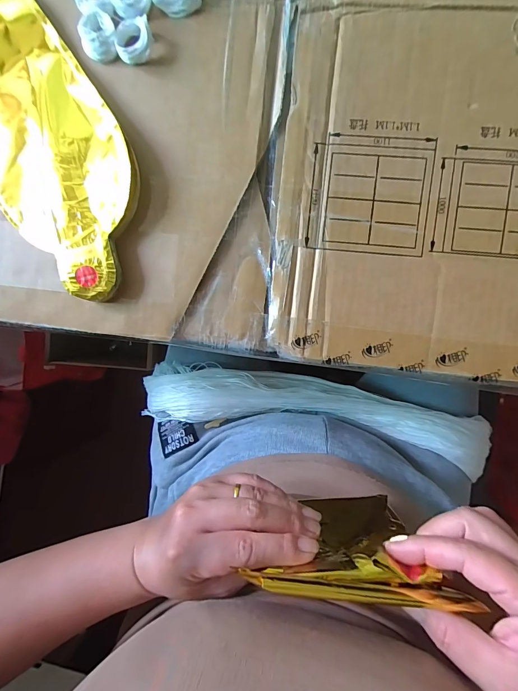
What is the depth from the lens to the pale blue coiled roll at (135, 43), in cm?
24.5
